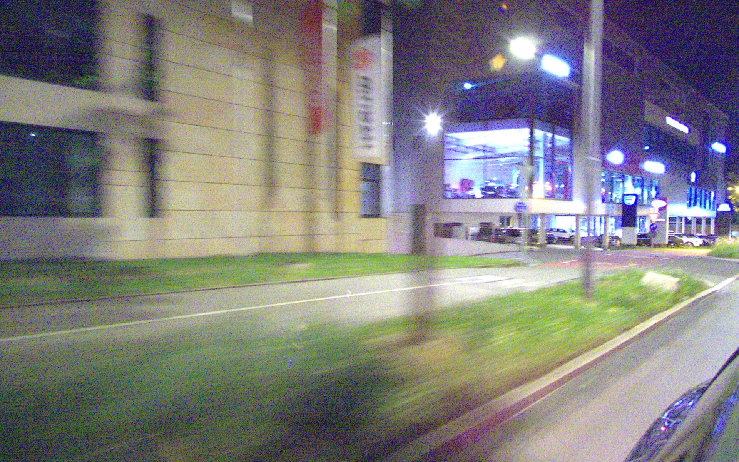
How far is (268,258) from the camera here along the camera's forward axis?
952 centimetres

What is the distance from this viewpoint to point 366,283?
28.2 feet

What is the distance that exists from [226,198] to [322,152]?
4211mm

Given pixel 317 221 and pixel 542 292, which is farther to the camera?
pixel 317 221

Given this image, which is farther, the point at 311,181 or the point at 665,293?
the point at 311,181

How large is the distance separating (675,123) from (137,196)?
2229 inches

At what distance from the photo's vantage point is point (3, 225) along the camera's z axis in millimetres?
9220

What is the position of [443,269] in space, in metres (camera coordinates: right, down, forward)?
(2.36, 1.23, 11.44)

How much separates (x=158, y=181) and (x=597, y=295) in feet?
38.0

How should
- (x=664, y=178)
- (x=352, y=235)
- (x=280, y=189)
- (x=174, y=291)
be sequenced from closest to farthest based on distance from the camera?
(x=174, y=291), (x=280, y=189), (x=352, y=235), (x=664, y=178)

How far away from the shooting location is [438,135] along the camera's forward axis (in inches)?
156

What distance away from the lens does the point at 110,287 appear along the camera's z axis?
6.57 m

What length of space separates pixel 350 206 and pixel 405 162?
15117 millimetres

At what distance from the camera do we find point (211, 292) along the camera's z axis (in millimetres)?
7064

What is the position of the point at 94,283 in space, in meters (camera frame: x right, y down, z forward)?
(-4.65, 0.94, 6.59)

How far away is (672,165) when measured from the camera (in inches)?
1792

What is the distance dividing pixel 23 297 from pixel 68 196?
213 inches

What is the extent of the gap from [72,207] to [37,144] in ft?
5.48

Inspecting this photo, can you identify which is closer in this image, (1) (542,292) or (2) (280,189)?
(1) (542,292)

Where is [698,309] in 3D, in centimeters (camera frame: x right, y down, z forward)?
(625, 150, 715)

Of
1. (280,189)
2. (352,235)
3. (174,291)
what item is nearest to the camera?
(174,291)

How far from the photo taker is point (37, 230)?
9.63 metres

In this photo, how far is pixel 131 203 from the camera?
10.9 meters
